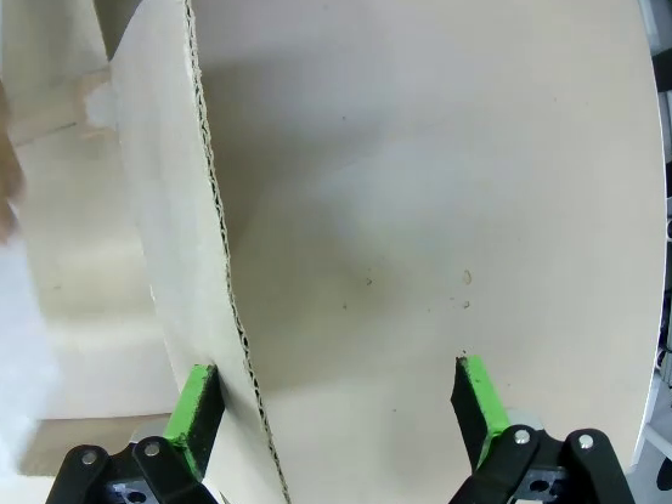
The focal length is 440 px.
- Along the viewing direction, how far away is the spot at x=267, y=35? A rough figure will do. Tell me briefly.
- 291 millimetres or so.
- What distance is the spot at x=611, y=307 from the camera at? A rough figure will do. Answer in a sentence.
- Its depth is about 347 millimetres.
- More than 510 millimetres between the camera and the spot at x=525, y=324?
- no
